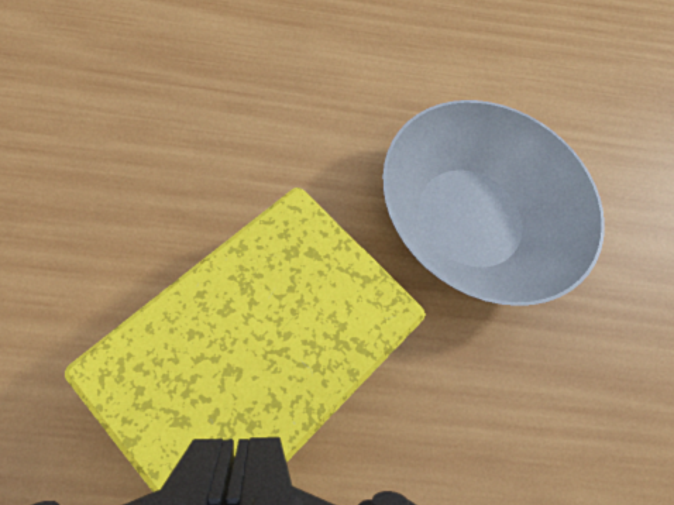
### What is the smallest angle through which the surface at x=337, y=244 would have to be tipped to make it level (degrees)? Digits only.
0

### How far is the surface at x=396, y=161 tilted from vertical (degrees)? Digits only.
41

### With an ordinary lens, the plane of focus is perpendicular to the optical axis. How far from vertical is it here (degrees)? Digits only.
65

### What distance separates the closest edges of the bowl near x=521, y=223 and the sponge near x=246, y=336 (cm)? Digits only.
1.8

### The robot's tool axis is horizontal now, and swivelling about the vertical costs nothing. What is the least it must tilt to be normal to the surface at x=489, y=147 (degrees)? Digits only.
47

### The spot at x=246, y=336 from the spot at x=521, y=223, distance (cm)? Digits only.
15.9

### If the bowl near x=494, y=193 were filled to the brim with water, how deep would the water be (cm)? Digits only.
2.5

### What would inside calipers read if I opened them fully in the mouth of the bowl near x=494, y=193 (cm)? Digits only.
10.3

